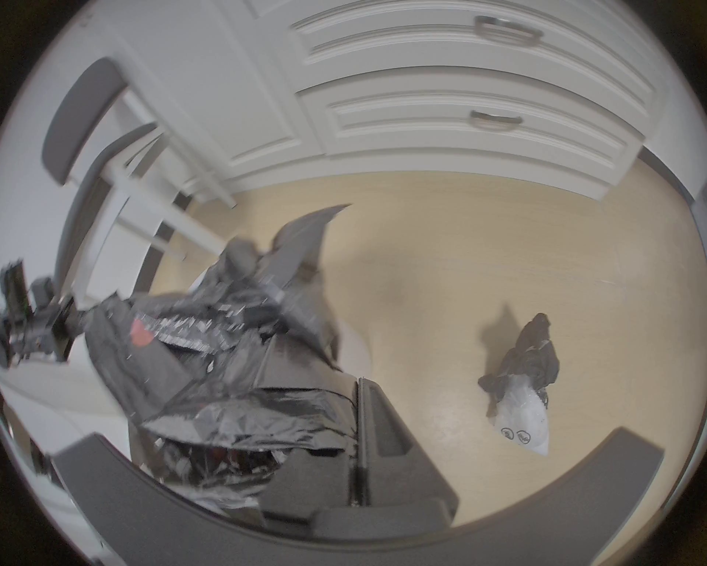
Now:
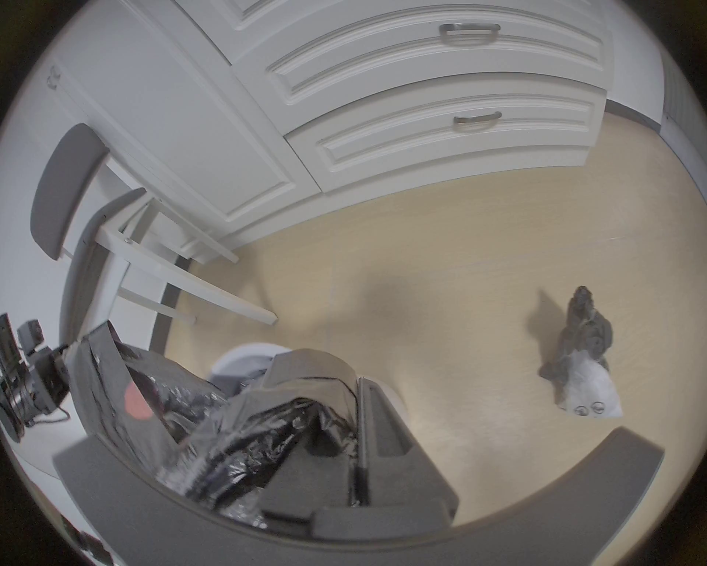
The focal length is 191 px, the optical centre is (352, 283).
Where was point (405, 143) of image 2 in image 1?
[416, 124]
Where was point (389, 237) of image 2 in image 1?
[378, 214]
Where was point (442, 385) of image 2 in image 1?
[385, 363]
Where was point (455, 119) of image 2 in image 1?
[472, 113]
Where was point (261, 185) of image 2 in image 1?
[267, 137]
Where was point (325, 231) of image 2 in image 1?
[321, 193]
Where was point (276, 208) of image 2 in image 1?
[279, 161]
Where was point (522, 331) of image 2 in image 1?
[475, 337]
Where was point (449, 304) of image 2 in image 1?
[413, 291]
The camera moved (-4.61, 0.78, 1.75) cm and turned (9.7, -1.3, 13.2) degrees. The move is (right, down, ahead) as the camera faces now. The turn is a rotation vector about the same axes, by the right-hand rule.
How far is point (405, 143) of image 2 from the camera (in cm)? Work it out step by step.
In image 1: (416, 124)
Lens distortion: too large to triangulate
Estimated depth: about 35.2 cm
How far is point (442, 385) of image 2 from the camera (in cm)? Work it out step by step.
In image 1: (385, 363)
Lens distortion: too large to triangulate
Estimated depth: about 27.6 cm
